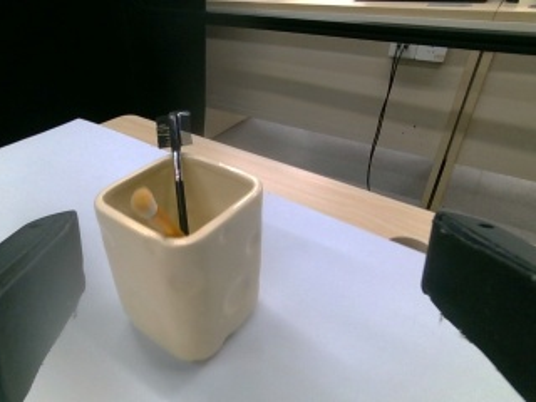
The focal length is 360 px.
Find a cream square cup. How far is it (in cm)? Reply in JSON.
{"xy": [185, 278], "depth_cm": 19.5}
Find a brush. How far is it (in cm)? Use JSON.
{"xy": [143, 203], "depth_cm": 15.9}
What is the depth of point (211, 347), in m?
0.239
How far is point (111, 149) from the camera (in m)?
0.519
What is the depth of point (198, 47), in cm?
127.4
